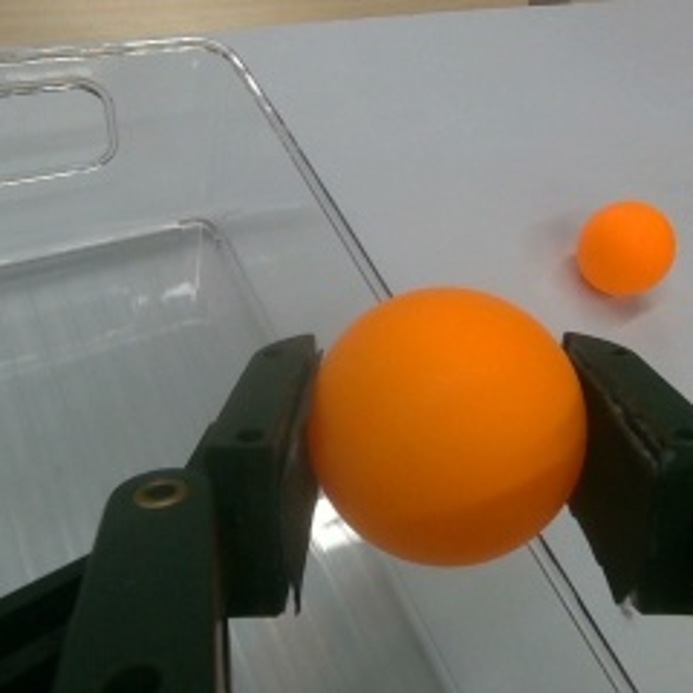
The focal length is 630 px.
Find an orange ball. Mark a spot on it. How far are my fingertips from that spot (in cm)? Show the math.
Where the fingertips would meet: at (431, 388), depth ~ 11.4 cm
Orange ball: at (449, 414), depth ~ 6.8 cm
Forward = object depth - fingertip depth = 6.8 - 11.4 = -4.6 cm
Right of the fingertips ~ -0.2 cm
Down from the fingertips ~ 0.0 cm
Distance = sqrt(forward**2 + right**2 + down**2) = sqrt((-4.6)**2 + (-0.2)**2 + 0.0**2) = 4.6 cm
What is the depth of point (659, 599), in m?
0.070
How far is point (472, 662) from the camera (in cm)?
18.3
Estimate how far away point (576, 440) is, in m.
0.075
